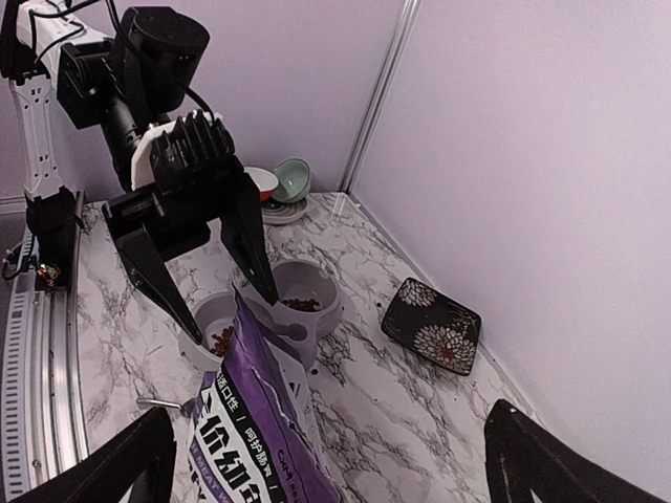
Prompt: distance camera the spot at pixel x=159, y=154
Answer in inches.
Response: Approximately 5.7 in.

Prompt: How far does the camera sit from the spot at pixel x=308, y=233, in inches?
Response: That's 32.9 in.

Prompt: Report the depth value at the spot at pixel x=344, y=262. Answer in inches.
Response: Estimated at 31.0 in.

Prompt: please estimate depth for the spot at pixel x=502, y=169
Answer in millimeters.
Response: 652 mm or so.

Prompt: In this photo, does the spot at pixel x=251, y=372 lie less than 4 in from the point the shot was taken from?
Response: No.

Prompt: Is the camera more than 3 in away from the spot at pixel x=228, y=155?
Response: Yes.

